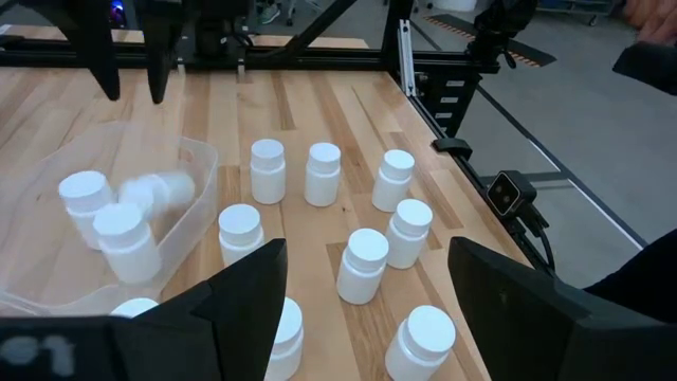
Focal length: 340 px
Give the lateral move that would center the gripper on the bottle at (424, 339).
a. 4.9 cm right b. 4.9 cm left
a
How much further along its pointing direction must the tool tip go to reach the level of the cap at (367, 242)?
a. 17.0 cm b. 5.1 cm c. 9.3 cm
a
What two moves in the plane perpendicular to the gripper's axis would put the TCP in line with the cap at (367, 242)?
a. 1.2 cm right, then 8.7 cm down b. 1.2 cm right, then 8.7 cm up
a
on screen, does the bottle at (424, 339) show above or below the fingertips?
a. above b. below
b
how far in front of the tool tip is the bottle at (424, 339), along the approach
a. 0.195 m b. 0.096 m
b
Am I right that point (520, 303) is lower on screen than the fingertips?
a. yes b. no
a
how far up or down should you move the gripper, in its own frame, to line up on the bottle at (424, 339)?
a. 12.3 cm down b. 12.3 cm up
a
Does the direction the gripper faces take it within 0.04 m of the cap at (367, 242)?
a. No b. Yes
a
